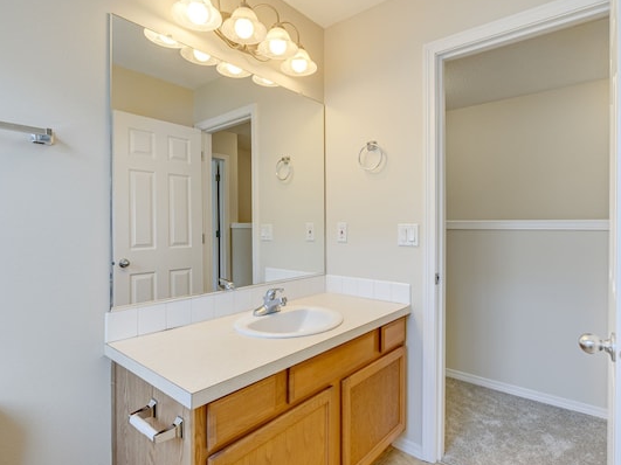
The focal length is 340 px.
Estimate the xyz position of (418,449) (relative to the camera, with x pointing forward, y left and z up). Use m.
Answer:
(1.77, -0.56, -1.13)

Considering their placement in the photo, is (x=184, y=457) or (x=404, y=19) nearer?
(x=184, y=457)

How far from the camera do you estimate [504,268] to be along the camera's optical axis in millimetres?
2478

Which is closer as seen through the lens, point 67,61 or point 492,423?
point 67,61

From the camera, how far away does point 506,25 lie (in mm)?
1482

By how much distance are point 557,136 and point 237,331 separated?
253 centimetres

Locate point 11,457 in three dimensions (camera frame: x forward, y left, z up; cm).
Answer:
(104, 90, -68)

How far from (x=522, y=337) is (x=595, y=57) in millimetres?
1828

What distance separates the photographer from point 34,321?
3.54ft

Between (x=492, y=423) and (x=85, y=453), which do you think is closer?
(x=85, y=453)

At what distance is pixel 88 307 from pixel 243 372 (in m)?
0.62

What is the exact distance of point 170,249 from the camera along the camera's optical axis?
144 cm

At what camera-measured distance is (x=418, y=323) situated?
1758 mm

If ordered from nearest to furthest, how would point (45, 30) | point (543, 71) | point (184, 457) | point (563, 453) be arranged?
point (184, 457)
point (45, 30)
point (563, 453)
point (543, 71)

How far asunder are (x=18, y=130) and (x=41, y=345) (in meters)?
0.66

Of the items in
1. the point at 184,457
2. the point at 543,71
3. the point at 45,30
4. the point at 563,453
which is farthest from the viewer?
the point at 543,71

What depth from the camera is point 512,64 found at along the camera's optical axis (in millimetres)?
2141

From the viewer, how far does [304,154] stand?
6.73 ft

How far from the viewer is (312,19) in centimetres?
202

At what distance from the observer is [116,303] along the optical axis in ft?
4.09

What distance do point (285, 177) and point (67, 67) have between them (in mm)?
1088

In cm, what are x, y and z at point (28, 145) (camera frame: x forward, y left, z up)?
(107, 87, 27)

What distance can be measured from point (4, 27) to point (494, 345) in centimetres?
308
